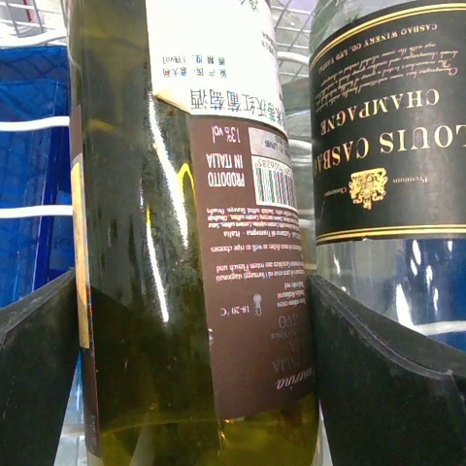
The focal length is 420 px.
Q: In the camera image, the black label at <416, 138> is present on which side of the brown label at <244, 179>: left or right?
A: right
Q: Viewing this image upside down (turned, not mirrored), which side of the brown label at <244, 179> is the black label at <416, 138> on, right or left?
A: left
